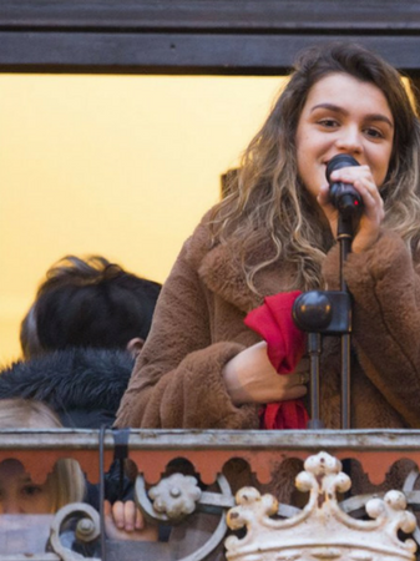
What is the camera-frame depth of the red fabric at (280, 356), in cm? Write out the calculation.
Edges: (271, 295), (287, 429)
Actual size across the line of sight ≈ 30.7 cm
Size in pixels = sqrt((287 - 271)^2 + (429 - 295)^2) = 135 px
Focal length ≈ 4100 px
Depth = focal length * actual size / size in pixels = 4100 * 30.7 / 135 = 932.4 cm
